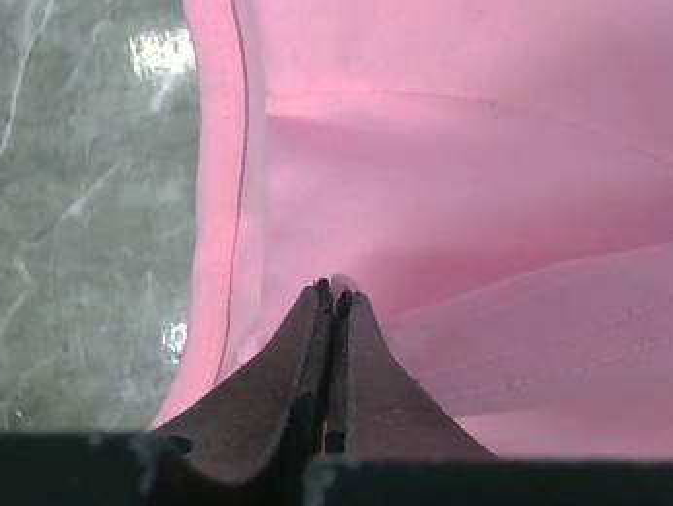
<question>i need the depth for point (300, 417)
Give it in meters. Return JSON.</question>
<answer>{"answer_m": 0.087}</answer>
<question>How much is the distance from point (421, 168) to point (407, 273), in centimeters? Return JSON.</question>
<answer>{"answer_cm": 3.0}</answer>
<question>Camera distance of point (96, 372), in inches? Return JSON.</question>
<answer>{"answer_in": 10.1}</answer>
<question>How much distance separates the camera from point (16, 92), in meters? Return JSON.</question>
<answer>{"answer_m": 0.239}</answer>
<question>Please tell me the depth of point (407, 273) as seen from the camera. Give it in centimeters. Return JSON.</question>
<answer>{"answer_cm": 21.3}</answer>
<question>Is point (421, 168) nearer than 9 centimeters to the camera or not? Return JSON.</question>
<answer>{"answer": false}</answer>
